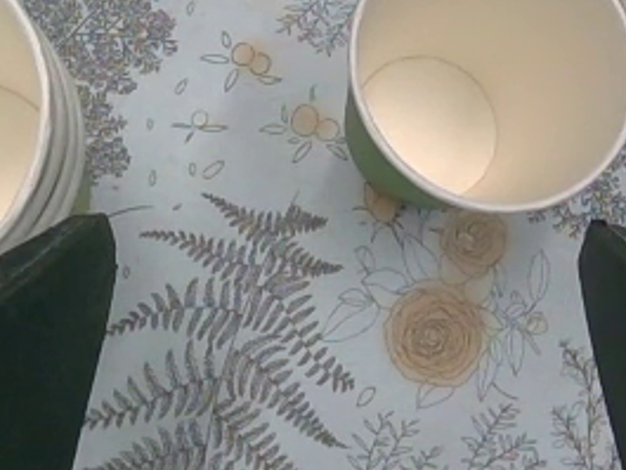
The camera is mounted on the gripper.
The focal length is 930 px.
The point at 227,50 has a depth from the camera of 15 inches.
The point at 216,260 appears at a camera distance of 14 inches.
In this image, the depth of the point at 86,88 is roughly 14 inches.
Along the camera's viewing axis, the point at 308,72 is 15 inches out.
